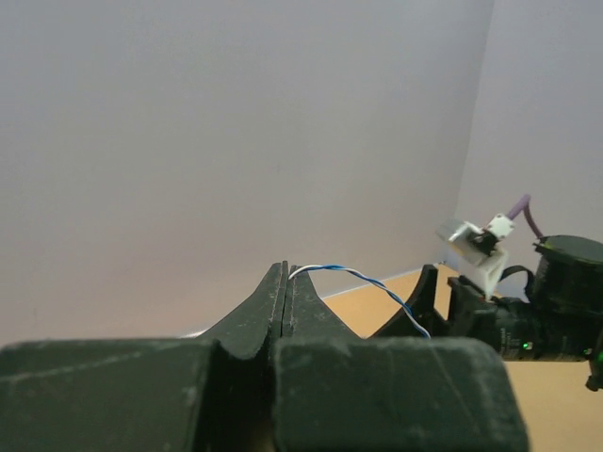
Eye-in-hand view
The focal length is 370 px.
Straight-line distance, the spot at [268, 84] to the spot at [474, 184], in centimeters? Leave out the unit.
60.8
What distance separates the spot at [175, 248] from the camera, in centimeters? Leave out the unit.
66.4
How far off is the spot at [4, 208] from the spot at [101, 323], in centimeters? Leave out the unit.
24.5
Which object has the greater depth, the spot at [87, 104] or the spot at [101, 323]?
spot at [101, 323]
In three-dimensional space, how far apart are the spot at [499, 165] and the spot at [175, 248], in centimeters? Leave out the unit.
75.8
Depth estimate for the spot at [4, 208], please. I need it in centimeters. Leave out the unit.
51.8
